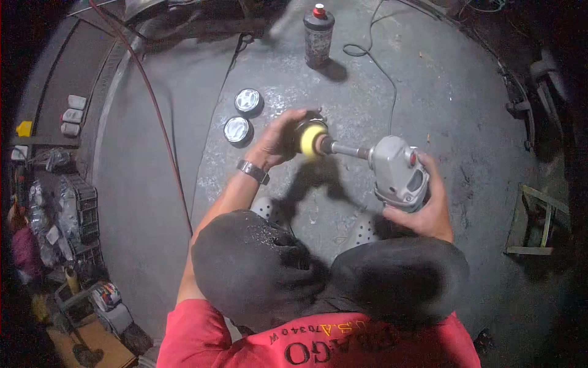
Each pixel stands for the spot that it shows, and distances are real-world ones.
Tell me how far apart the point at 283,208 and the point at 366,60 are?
0.620 meters

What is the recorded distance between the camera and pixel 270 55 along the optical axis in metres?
0.565

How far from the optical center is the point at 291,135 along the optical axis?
36.1 cm

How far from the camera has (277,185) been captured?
2.000 feet

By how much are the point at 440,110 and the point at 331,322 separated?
79.0 centimetres

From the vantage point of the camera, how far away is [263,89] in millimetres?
583

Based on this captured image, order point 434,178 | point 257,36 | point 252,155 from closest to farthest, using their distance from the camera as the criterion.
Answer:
point 434,178 < point 252,155 < point 257,36

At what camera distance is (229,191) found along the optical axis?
1.095 feet

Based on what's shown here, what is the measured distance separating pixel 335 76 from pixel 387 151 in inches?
19.29

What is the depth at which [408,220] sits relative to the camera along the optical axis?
9.17 inches

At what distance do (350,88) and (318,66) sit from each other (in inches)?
5.22

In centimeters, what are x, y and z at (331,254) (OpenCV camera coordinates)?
(12.3, 21.9, 61.8)

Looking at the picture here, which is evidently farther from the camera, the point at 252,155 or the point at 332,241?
the point at 332,241

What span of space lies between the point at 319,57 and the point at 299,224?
1.804ft

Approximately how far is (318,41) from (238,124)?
0.353m

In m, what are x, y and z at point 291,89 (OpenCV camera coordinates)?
(-0.013, -0.344, 0.577)

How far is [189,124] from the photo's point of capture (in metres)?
0.605

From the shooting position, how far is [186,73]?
1.890ft

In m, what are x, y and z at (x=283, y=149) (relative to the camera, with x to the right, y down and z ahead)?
(-0.025, -0.083, 0.374)

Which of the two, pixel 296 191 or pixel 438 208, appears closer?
pixel 438 208

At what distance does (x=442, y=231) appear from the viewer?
0.725 feet

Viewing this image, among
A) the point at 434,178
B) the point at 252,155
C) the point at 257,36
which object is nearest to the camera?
the point at 434,178

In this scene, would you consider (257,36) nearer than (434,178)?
No
